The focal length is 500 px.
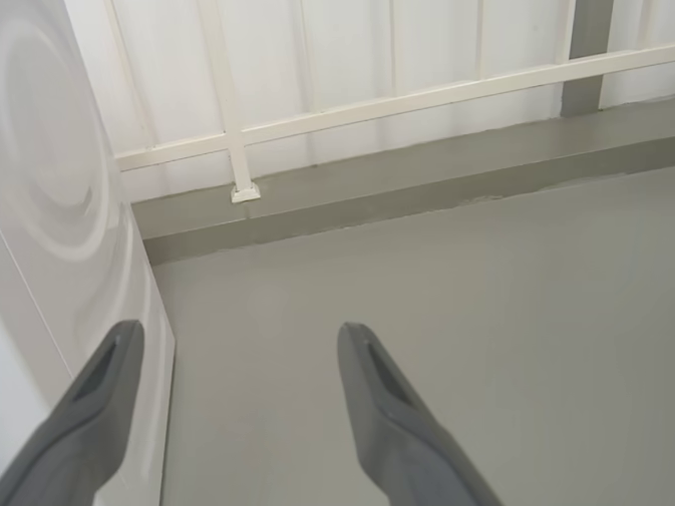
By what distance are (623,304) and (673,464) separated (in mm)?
313

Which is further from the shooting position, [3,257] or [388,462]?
[3,257]

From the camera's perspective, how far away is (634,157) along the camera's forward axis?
1.28m

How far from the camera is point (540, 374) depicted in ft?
2.50

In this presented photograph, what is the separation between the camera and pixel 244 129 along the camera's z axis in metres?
1.19

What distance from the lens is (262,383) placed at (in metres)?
0.78

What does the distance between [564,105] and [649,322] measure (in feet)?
2.68

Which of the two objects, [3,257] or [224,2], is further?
[224,2]

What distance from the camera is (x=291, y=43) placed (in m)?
1.19

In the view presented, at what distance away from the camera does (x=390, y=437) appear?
85 millimetres

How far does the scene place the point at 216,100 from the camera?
1190mm

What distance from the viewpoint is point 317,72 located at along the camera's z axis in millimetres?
1225

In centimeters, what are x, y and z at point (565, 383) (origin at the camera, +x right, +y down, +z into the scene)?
(30.5, 18.1, 74.2)

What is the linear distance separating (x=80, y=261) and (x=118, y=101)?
816 millimetres

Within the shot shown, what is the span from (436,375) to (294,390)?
212 mm

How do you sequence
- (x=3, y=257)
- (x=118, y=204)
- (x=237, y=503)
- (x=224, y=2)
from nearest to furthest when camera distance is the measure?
1. (x=3, y=257)
2. (x=237, y=503)
3. (x=118, y=204)
4. (x=224, y=2)

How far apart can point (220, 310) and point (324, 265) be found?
0.821ft

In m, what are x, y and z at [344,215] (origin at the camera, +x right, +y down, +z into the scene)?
(0.012, -0.086, 1.214)

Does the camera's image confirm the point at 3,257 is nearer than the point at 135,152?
Yes

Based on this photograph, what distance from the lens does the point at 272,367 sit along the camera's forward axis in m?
0.81

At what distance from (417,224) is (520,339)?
0.43 metres

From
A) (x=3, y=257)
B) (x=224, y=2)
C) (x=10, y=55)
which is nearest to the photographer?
(x=3, y=257)

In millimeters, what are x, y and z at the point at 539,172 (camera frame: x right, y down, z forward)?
(442, -177, 1257)
